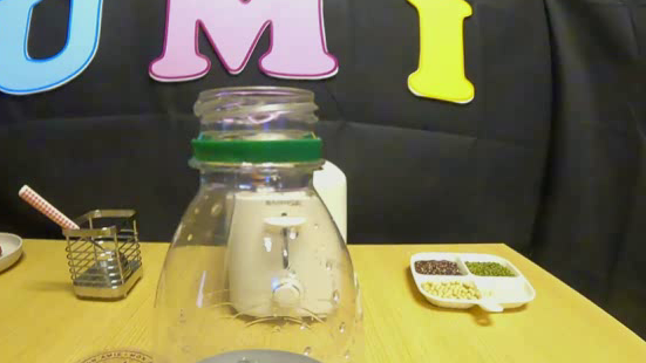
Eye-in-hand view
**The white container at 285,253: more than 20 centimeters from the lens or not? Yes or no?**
no

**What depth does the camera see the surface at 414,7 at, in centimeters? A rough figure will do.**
Depth: 69 centimeters.

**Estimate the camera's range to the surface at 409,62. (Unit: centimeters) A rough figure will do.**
Somewhere near 70 centimeters.

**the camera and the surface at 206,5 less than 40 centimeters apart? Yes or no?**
no

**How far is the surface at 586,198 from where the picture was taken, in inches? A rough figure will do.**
27 inches from the camera.

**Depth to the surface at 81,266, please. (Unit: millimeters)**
About 377 millimeters.

